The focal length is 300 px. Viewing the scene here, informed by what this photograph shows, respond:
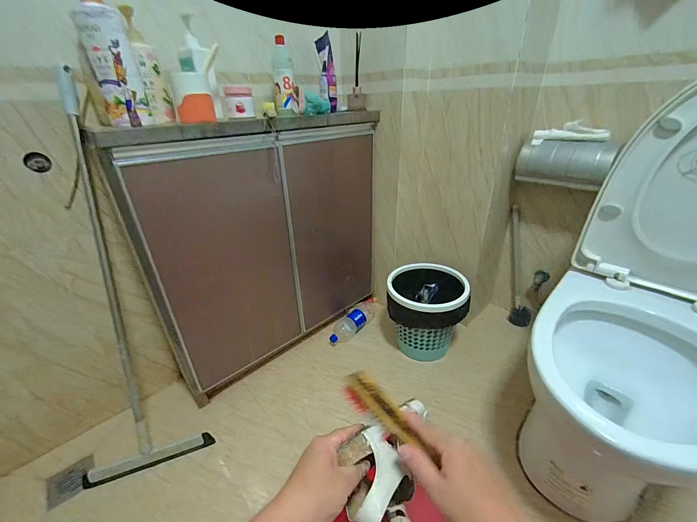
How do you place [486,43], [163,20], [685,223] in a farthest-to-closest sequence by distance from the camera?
[486,43]
[163,20]
[685,223]

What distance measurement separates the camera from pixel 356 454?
1.134 feet

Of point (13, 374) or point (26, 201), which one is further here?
point (13, 374)

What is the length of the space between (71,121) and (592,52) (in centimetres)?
127.7

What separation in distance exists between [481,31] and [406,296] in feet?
2.730

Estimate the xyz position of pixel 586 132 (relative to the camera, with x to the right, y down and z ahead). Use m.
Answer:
(0.662, -0.359, 0.833)

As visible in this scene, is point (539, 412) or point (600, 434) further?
point (539, 412)

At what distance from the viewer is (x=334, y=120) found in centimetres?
91.3

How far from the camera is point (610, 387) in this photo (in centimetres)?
70.8

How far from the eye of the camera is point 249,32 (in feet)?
2.720

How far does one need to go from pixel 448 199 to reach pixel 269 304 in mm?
718

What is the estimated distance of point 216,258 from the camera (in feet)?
2.750

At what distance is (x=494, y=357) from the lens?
1061mm

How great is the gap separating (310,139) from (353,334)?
71.9cm

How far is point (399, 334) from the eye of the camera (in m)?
1.049

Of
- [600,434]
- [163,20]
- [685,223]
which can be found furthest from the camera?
[163,20]

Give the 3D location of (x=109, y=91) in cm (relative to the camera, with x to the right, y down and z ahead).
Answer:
(-46.7, -33.2, 58.7)

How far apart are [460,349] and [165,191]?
105.0cm

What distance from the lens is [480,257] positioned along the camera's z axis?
106.5 cm

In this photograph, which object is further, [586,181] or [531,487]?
[586,181]

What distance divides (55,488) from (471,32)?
161.6cm

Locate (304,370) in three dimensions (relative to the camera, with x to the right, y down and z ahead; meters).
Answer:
(-0.157, 0.389, 1.062)

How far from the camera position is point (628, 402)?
683 mm
